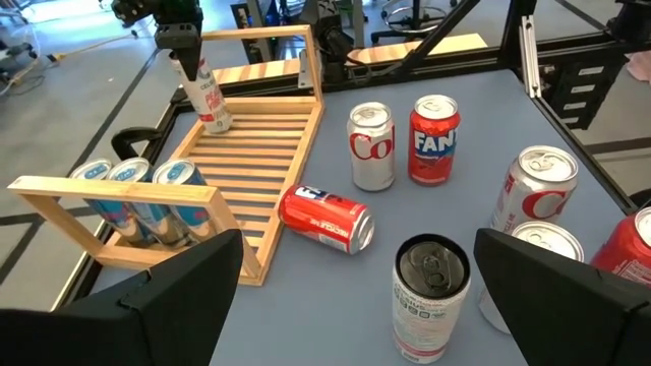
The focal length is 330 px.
Operator: In the camera image, does the red can at 434,118 fail to be on the gripper's right? Return JSON.
Robot: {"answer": "no"}
Operator: Would the NumPy slice img[:, :img.shape[1] // 2] include the red can at 434,118? Return JSON.
Robot: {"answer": "no"}
